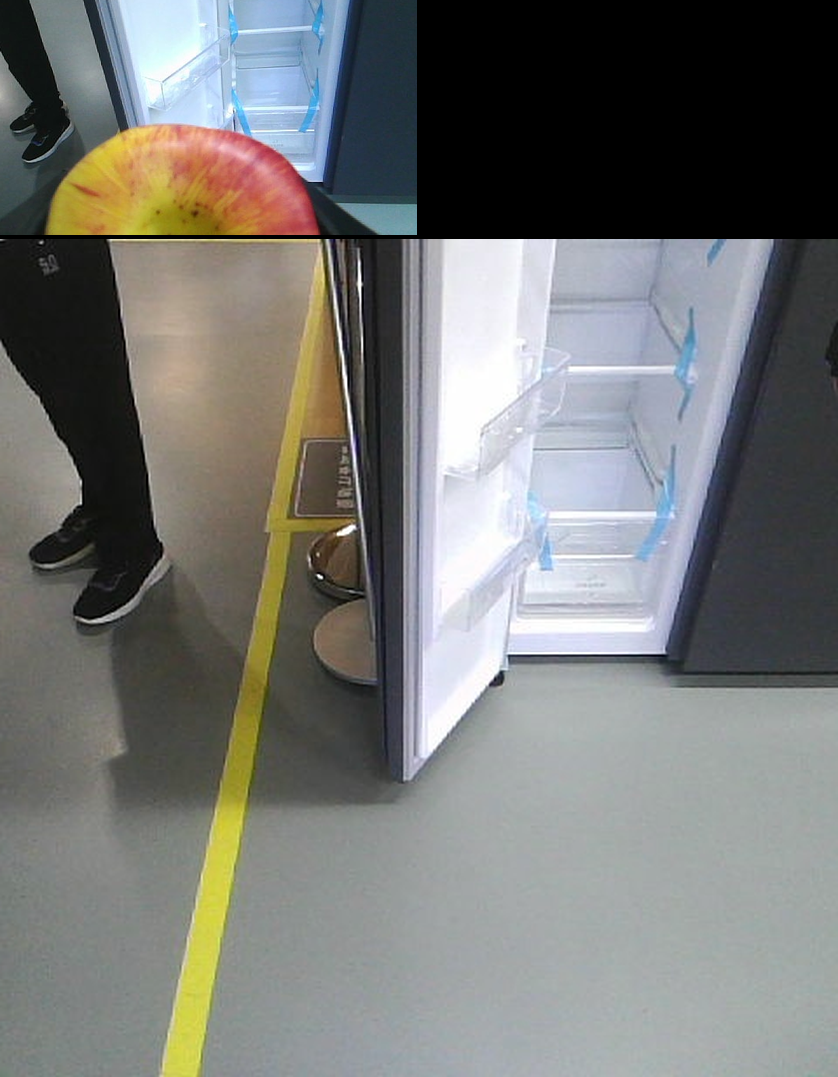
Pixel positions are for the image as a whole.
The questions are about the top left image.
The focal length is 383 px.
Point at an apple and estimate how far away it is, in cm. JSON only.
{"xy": [183, 221], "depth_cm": 8.8}
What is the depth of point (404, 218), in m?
1.340
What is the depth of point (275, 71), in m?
1.605
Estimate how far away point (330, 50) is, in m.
1.166
